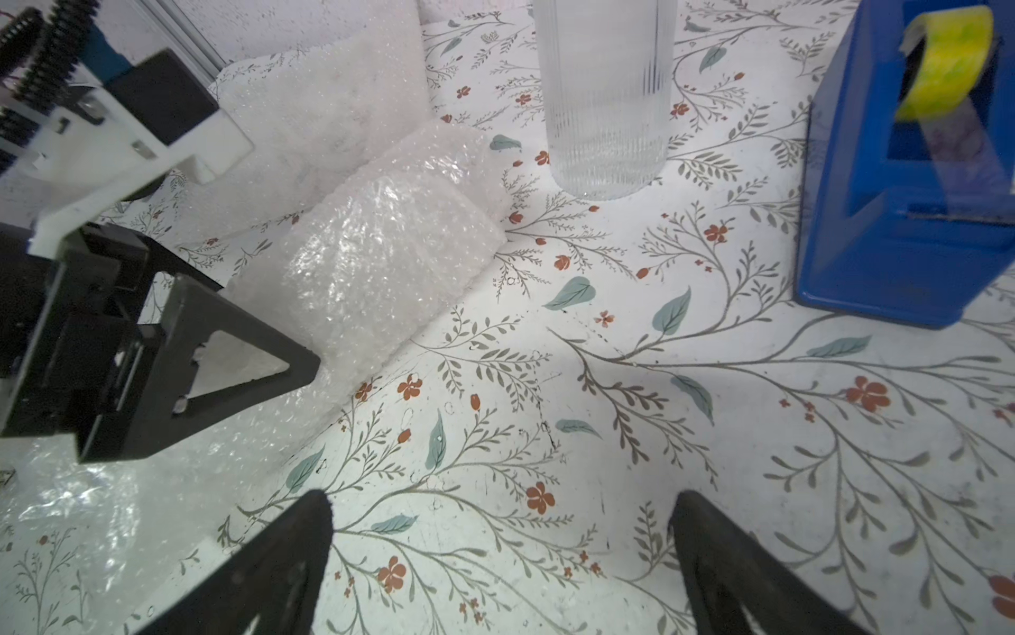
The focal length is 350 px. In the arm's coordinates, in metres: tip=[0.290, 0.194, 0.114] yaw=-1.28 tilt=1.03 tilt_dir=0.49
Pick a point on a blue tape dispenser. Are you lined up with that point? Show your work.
Blue tape dispenser: pixel (900, 192)
Spot straight below the gripper: (565, 525)
Gap right in the picture ≈ 0.149 m
Gap up in the picture ≈ 0.104 m
Picture right, in the arm's axes = (cos(yaw), sin(yaw)) = (cos(-1.28), sin(-1.28)) = (0.287, -0.958)
Picture up, in the arm's axes = (-sin(yaw), cos(yaw)) = (0.958, 0.287)
Move = gap right · picture right + gap up · picture up = 0.149 · (0.287, -0.958) + 0.104 · (0.958, 0.287) = (0.142, -0.113) m
Goal = tip + move = (0.290, 0.194) + (0.142, -0.113) = (0.432, 0.081) m
Distance to move = √(0.142² + (-0.113)²) = 0.181 m
Lined up (within 0.02 m)? 0.181 ≥ 0.02, so no
